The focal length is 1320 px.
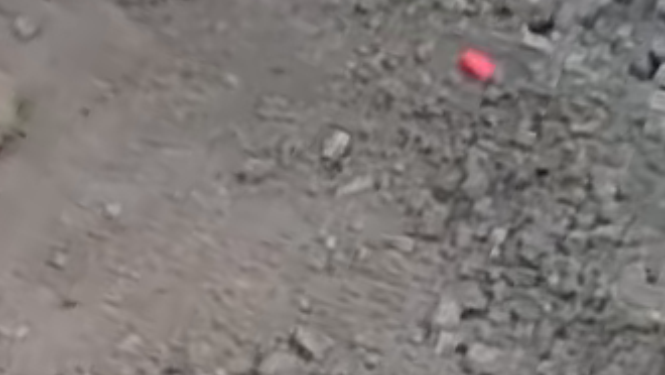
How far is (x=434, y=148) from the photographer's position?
158.0 cm

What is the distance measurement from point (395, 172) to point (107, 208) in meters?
0.344

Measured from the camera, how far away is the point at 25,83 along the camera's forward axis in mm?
1790

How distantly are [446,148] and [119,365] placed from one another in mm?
485

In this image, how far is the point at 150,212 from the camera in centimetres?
156.3

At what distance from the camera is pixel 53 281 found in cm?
145.5

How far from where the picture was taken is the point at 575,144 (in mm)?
1500

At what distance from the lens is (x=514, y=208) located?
1468 millimetres

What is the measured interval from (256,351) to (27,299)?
274 millimetres

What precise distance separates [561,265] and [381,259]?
0.206 metres

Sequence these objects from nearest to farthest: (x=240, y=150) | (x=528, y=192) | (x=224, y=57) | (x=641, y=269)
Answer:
1. (x=641, y=269)
2. (x=528, y=192)
3. (x=240, y=150)
4. (x=224, y=57)

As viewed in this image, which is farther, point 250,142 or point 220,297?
point 250,142

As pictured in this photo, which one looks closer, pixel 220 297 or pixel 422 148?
pixel 220 297

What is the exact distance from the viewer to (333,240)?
1501mm

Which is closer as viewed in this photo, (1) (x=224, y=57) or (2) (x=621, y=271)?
(2) (x=621, y=271)

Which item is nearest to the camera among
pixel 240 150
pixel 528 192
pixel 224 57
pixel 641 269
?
pixel 641 269

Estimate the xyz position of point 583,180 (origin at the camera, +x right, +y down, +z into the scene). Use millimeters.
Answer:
(268, -7, 1445)

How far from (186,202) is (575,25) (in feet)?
1.807

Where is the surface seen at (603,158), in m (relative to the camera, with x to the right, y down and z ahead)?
(0.292, -0.031, 1.462)

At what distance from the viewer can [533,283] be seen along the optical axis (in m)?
1.377

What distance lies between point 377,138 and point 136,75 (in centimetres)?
43.0

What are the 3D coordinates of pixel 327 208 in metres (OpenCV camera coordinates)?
(-0.006, 0.025, 1.549)

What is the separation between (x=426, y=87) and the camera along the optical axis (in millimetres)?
1670
